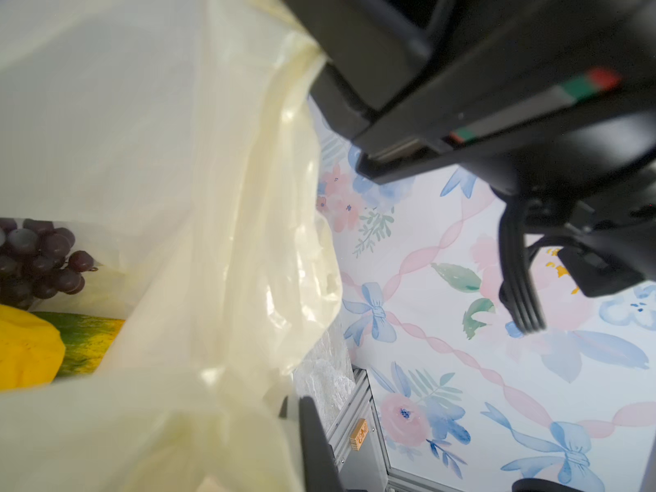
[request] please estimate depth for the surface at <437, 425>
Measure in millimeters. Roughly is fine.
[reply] 658 millimetres
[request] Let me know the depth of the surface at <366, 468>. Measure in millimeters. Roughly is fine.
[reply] 653 millimetres
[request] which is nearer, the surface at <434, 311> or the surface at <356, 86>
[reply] the surface at <356, 86>
